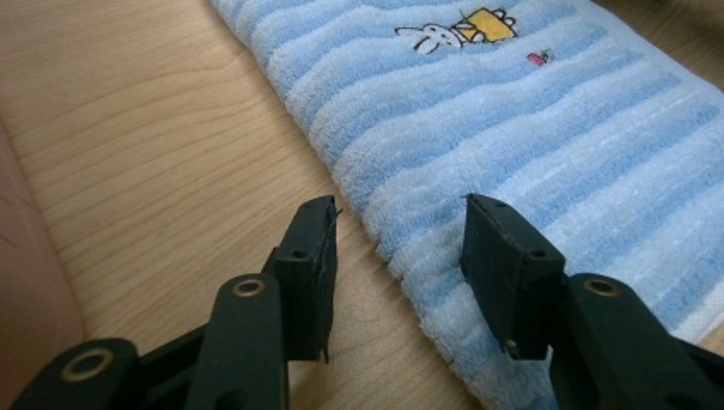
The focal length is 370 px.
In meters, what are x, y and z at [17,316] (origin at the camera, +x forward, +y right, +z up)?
(0.076, -0.071, -0.023)

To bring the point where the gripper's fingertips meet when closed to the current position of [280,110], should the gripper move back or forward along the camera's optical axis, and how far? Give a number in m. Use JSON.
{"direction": "forward", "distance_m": 0.036}

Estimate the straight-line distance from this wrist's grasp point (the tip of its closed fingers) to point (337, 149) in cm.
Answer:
3.2

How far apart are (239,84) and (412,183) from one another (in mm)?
91

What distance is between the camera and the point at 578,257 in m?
0.110

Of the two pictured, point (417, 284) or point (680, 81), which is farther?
point (680, 81)

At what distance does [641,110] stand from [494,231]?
10.6cm

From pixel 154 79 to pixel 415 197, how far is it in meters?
0.124

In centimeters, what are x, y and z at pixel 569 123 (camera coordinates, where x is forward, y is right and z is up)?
(13.5, 7.6, 3.0)

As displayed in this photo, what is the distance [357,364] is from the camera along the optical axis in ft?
0.331

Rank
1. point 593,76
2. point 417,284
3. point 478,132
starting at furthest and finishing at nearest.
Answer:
1. point 593,76
2. point 478,132
3. point 417,284

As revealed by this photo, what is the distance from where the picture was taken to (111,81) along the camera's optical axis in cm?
15.4

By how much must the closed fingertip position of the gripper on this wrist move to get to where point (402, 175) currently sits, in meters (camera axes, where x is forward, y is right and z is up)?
(0.001, 0.003, 0.017)

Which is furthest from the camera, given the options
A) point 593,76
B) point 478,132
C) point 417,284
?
point 593,76

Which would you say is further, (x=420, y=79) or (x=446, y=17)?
(x=446, y=17)

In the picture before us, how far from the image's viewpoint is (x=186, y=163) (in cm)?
13.4

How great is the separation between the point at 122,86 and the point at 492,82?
0.494 feet

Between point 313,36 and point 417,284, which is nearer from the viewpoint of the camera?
point 417,284

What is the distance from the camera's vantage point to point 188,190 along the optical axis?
0.128 metres

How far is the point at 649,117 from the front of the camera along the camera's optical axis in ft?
0.448

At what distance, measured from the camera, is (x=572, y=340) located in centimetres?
6.2

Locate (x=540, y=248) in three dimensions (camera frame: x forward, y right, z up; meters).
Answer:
(0.070, 0.034, -0.008)

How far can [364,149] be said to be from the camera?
117 mm

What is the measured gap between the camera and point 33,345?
7.9 centimetres

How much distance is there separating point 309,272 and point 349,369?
0.044 m

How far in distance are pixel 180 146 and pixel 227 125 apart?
0.75 inches

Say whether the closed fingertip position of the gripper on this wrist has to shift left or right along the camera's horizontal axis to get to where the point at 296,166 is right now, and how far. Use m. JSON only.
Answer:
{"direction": "left", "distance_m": 0.034}
